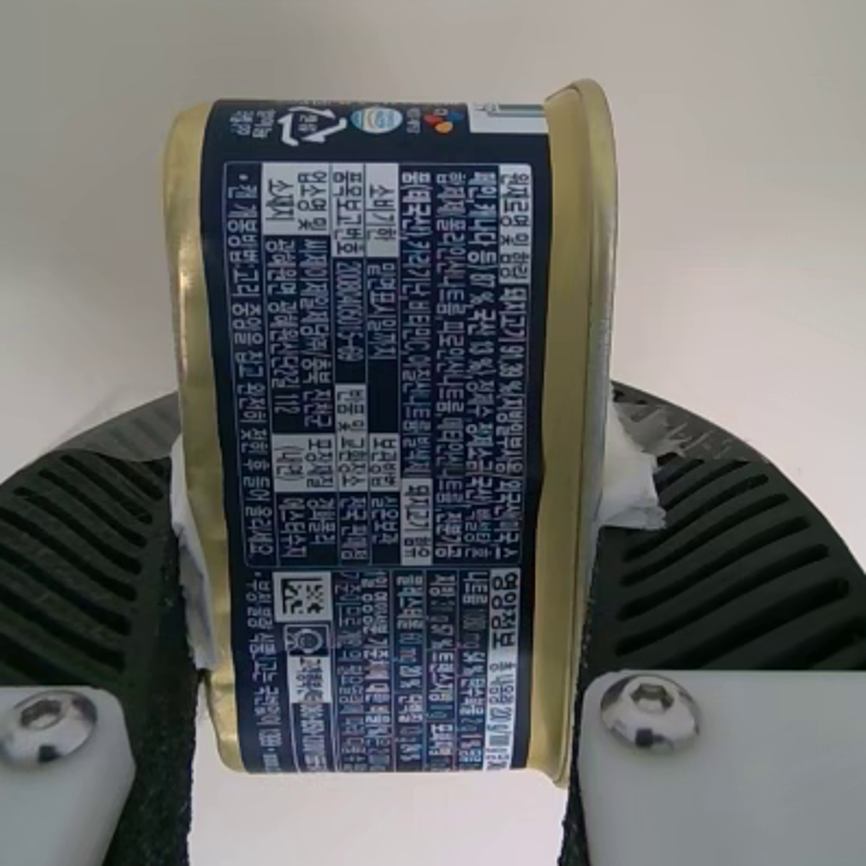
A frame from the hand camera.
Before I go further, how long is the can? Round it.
3 in.
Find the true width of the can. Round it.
2 in.
